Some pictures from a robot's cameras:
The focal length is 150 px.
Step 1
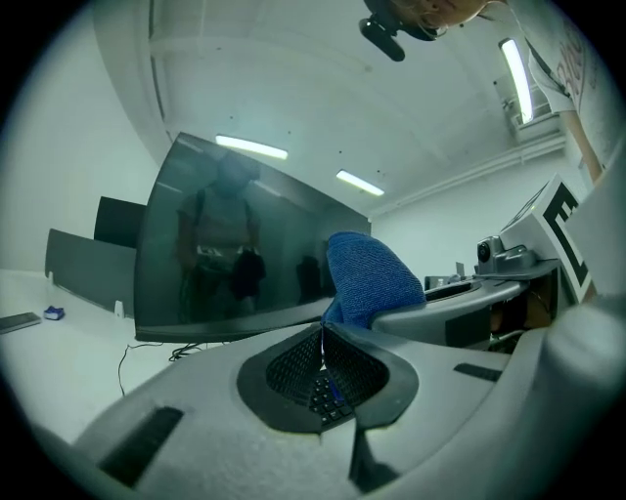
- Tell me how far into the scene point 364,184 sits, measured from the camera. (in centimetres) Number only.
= 280
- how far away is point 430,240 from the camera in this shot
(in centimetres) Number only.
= 274
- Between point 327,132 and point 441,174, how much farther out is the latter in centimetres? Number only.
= 39
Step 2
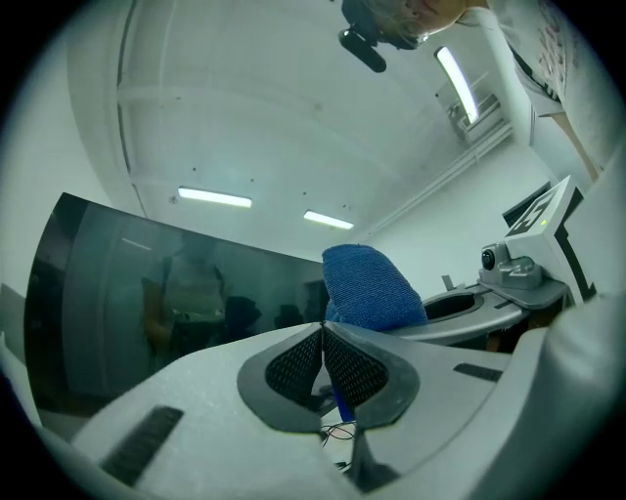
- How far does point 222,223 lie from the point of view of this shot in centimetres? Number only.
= 321
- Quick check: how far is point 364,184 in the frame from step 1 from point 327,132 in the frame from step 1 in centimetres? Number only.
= 123
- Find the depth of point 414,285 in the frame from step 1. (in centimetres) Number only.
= 10
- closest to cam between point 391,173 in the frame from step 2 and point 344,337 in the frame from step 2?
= point 344,337 in the frame from step 2
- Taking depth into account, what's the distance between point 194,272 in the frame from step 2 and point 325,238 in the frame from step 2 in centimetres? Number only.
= 432
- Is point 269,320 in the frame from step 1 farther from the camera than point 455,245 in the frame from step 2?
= No.
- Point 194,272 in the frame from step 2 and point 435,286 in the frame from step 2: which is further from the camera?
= point 435,286 in the frame from step 2
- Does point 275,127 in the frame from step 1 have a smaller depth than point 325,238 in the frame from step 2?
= Yes.
